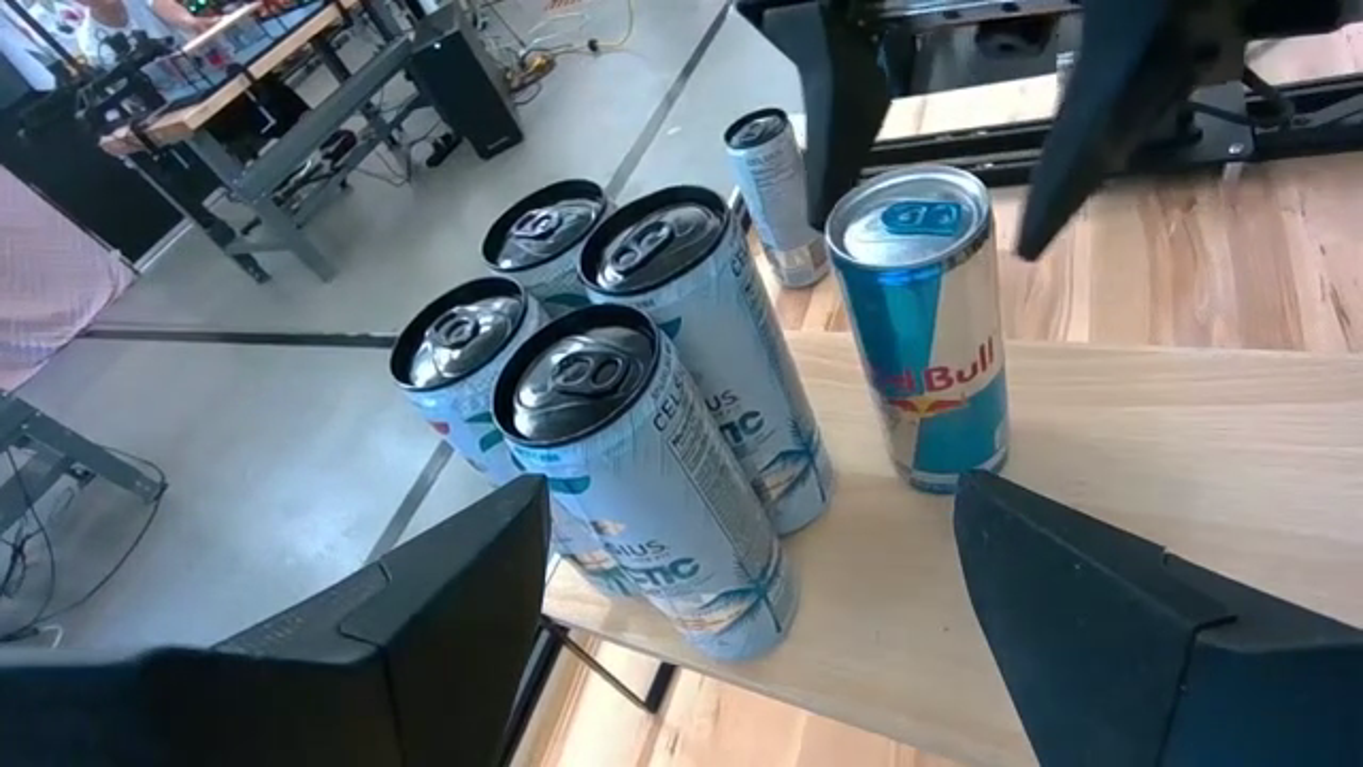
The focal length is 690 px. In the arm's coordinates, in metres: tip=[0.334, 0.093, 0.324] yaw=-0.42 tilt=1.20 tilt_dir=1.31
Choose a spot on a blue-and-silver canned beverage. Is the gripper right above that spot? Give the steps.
Blue-and-silver canned beverage: pixel (910, 222)
Going straight down, the gripper lands: below the picture
Gap right in the picture ≈ 0.049 m
Gap up in the picture ≈ 0.136 m
Picture right, in the arm's axes = (cos(yaw), sin(yaw)) = (cos(-0.42), sin(-0.42)) = (0.913, -0.408)
Picture up, in the arm's axes = (-sin(yaw), cos(yaw)) = (0.408, 0.913)
Move = gap right × picture right + gap up × picture up = 0.049 × (0.913, -0.408) + 0.136 × (0.408, 0.913) = (0.100, 0.104) m
New position = tip + move = (0.334, 0.093) + (0.100, 0.104) = (0.434, 0.197) m
Distance to move = √(0.100² + 0.104²) = 0.144 m
Lined up (within 0.02 m)? 0.144 ≥ 0.02, so no
